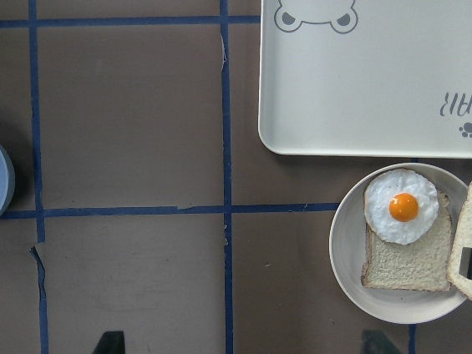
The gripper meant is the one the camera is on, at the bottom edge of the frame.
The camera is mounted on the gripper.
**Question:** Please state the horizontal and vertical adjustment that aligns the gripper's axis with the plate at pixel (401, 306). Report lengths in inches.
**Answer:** Right: 9.2 in and down: 4.4 in

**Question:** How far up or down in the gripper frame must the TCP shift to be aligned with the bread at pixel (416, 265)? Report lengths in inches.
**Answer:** Down: 2.2 in

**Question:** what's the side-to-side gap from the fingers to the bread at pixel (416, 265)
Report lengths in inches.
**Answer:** Right: 9.7 in

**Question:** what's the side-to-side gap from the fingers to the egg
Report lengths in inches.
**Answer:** Right: 8.6 in

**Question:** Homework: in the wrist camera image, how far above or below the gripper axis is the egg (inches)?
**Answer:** Up: 1.1 in

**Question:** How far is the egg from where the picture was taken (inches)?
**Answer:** ~18.3 in

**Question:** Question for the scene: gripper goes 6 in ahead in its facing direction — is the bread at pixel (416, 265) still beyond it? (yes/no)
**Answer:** Yes

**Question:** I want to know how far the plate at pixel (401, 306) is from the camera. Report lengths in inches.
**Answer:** ~19.5 in

